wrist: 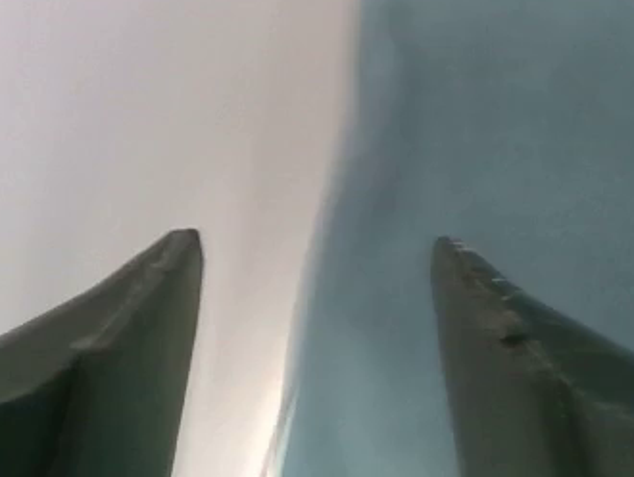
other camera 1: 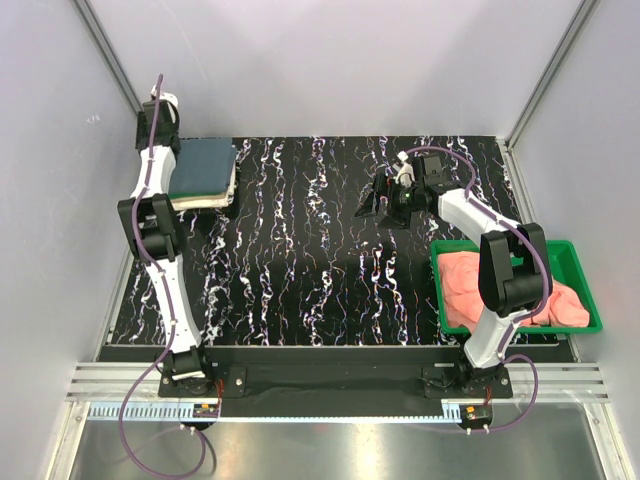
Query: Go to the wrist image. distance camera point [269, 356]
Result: 313 millimeters
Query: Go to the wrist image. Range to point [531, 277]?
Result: 196 millimeters
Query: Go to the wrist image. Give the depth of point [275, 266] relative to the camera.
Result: 296 millimeters
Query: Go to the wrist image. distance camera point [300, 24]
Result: 261 millimeters
